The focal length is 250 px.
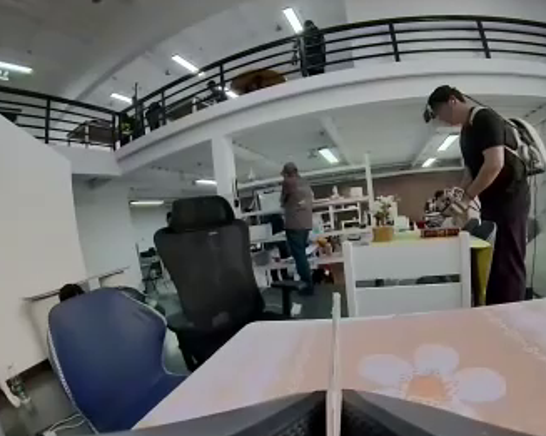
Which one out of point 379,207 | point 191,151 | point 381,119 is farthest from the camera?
point 191,151

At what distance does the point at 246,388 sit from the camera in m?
0.287

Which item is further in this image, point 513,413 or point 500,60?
point 500,60

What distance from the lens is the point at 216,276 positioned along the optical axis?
1.333m

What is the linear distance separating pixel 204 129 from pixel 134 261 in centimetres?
425.8

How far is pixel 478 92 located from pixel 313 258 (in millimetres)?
3140

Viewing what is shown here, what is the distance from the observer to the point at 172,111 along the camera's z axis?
4743mm

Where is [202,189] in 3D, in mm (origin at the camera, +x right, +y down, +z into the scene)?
(-1996, -824, 7436)

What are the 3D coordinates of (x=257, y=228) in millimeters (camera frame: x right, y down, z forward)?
(-233, 149, 3939)

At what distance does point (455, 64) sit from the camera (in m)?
2.432

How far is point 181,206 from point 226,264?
1.264 ft

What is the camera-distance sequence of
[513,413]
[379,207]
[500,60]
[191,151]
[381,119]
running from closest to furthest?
[513,413]
[379,207]
[500,60]
[381,119]
[191,151]

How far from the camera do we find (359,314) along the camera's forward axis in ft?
2.208

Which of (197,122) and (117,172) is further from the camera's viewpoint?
(117,172)

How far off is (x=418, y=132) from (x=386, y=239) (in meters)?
4.030

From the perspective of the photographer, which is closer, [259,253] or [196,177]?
[259,253]

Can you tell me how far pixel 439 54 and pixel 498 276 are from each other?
10.760ft

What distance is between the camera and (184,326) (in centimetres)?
89.1

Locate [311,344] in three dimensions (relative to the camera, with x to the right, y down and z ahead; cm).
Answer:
(5.6, 20.4, 37.0)

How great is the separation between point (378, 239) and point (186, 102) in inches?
172.89

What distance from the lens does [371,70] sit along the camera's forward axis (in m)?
2.845

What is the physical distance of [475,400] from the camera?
0.156 m

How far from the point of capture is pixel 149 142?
4296mm
